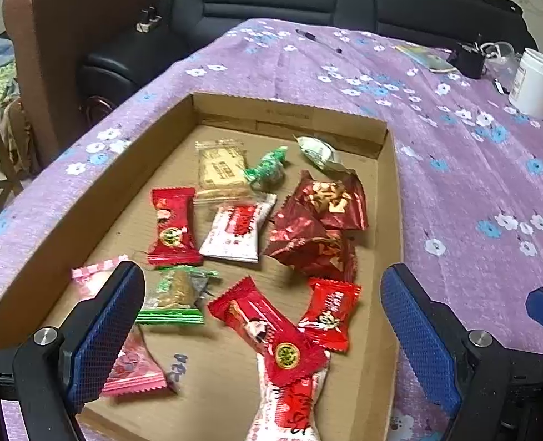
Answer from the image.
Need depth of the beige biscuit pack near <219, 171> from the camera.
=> 26.4 cm
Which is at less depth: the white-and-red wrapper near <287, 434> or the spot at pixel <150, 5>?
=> the white-and-red wrapper near <287, 434>
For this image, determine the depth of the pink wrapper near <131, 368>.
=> 15.0 cm
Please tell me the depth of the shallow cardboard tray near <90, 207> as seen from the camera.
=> 21.9 cm
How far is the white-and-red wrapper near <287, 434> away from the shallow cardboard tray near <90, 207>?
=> 19.1 cm
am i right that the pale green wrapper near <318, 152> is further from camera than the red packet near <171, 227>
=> yes
